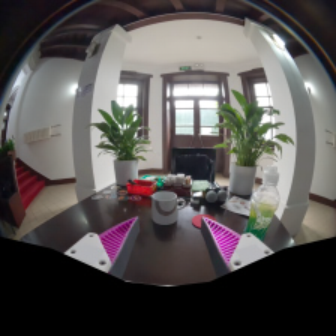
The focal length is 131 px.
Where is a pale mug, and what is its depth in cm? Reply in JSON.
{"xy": [165, 207], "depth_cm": 39.3}
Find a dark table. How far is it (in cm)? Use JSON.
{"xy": [150, 255], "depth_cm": 26.7}
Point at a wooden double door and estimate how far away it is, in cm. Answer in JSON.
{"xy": [195, 120], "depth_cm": 359.2}
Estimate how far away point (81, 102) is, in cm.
114.4
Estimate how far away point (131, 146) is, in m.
0.773
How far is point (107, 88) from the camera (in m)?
1.312
